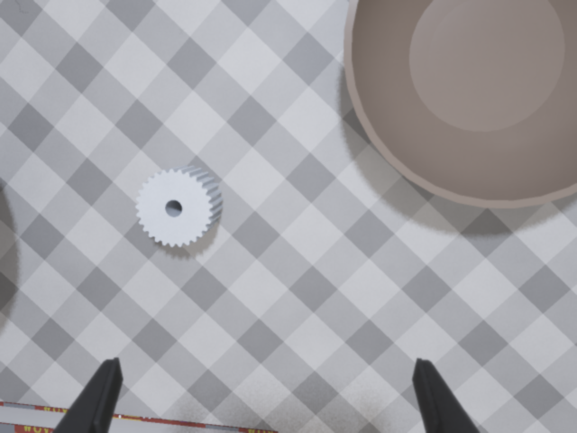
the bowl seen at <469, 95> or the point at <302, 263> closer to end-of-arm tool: the point at <302, 263>
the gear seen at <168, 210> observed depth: 24 cm
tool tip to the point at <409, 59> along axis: 14 cm
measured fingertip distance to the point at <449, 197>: 11 cm
